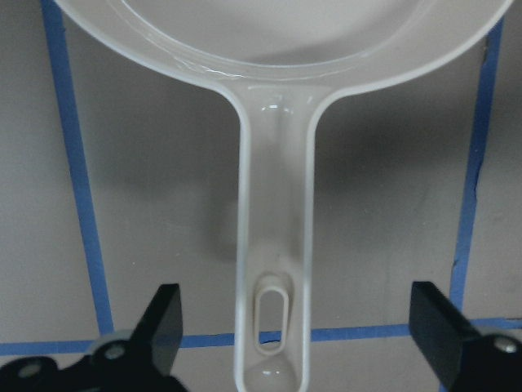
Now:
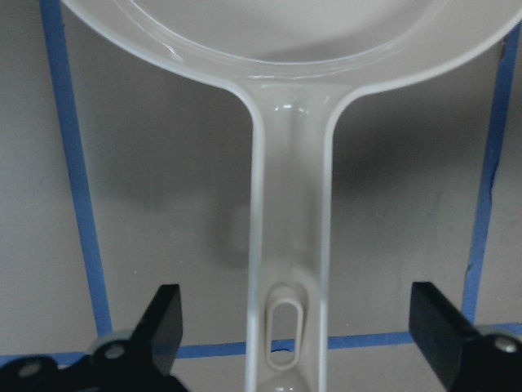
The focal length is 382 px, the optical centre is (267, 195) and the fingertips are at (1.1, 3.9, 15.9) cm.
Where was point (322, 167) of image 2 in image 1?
[305, 163]
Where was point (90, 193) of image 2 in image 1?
[90, 188]
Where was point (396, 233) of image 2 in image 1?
[384, 229]
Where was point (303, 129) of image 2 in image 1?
[287, 128]
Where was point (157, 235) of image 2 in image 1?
[154, 228]
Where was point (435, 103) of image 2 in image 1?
[419, 103]
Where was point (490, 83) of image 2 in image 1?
[473, 85]
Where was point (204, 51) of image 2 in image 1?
[197, 55]
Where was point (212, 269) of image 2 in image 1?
[206, 261]
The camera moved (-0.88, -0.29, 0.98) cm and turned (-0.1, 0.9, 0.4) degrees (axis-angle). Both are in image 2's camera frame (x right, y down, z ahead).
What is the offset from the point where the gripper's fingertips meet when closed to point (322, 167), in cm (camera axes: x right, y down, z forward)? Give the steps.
Same point in image 1: (305, 163)
Lens distortion: small
Without the rotation = (305, 163) rotated by (0.1, -0.9, -0.4) degrees = (299, 162)
Disparity in x = 299 - 322 = -23 px
Pixels from centre = 299 - 267 = 32 px
Depth = (focal length * move right - pixels from centre * move ahead) / disparity = (382 * (-0.88) - 32 * 0.98) / (-23) = (-336.16 - 31.36) / (-23) = -367.52 / (-23) = 16.0 cm
Right of the camera = (x - centre x) * depth / focal length = (322 - 267) * 16.0 / 382 = 2.3 cm
Down from the camera = (y - centre y) * depth / focal length = (167 - 195) * 16.0 / 382 = -1.2 cm
From the fingertips = (right, down, depth) - fingertips = (2.3, -1.2, 16.0) - (1.1, 3.9, 15.9) = (1.2, -5.1, 0.1) cm
Between the fingers? no
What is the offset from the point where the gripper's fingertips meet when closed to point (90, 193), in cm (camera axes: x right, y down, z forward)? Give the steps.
Same point in image 1: (90, 188)
Lens distortion: small
Without the rotation = (90, 188) rotated by (0.1, -0.9, -0.4) degrees = (83, 189)
Disparity in x = 83 - 90 = -7 px, too small to triangulate
Depth: about 21.4 cm
Right of the camera = (x - centre x) * depth / focal length = (90 - 267) * 21.4 / 382 = -9.9 cm
Down from the camera = (y - centre y) * depth / focal length = (193 - 195) * 21.4 / 382 = -0.1 cm
From the fingertips = (right, down, depth) - fingertips = (-9.9, -0.1, 21.4) - (1.1, 3.9, 15.9) = (-11.0, -4.0, 5.5) cm
Between the fingers? no
